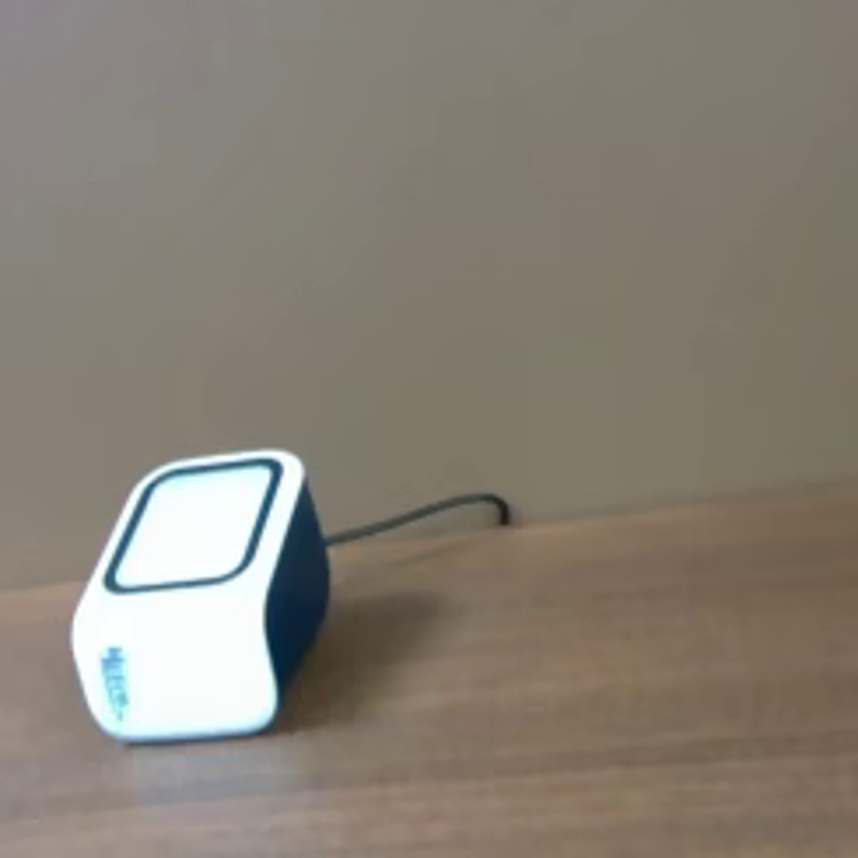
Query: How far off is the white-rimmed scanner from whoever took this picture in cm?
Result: 48.5 cm
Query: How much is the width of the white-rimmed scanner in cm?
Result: 10.8 cm
